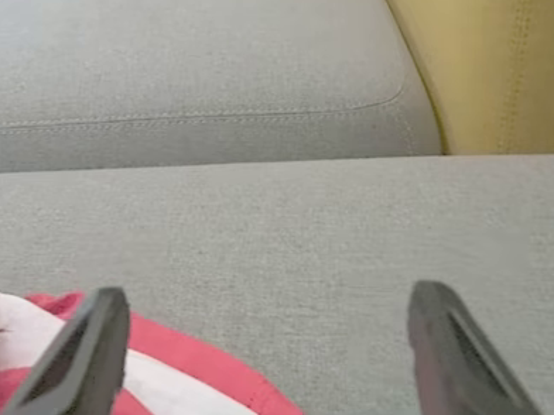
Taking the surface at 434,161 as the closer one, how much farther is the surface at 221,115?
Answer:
7.0 inches
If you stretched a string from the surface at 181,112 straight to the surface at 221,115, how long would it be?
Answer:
1.4 inches
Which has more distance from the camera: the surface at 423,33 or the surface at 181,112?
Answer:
the surface at 423,33
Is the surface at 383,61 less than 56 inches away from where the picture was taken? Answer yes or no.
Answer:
yes
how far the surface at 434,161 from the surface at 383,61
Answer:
10.5 inches
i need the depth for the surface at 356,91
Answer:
24.6 inches
